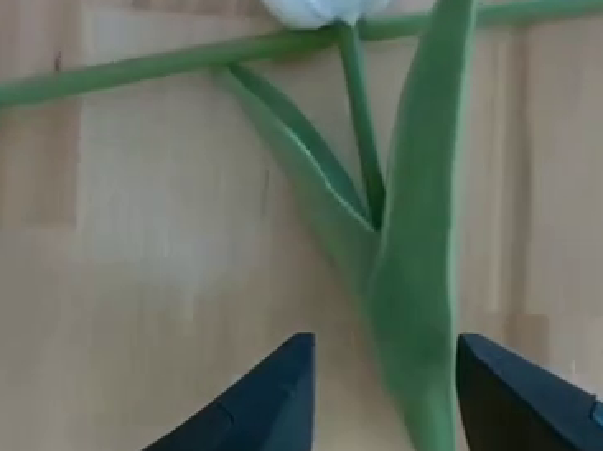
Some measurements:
With the gripper as reference, the white tulip sits to the left.
From the hand's current position, the green leaf at [330, 203] is to the left.
Only counting the approach direction, the white tulip is forward of the fingertip plane by 3 cm.
The tool-frame vertical offset from the gripper line to the green leaf at [330, 203] comes out to 3 cm up.
The TCP, moving up or down in the tool frame to center on the white tulip, needs to go 7 cm up.
